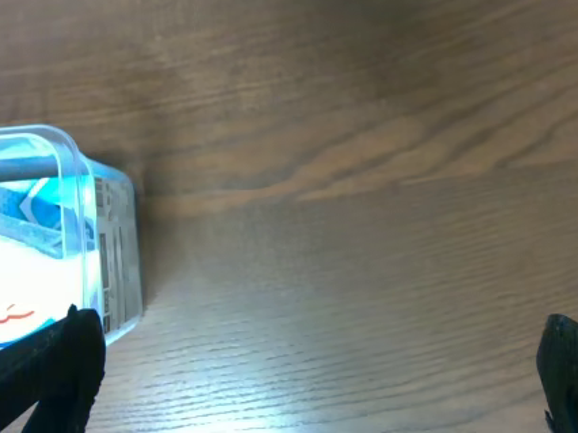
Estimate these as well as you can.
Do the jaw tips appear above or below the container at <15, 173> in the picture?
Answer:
Below
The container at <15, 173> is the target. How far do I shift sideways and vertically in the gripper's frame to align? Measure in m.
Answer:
0.192 m left / 0.034 m down
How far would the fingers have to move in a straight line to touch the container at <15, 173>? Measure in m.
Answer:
About 0.264 m
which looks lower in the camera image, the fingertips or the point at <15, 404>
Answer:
The point at <15, 404>
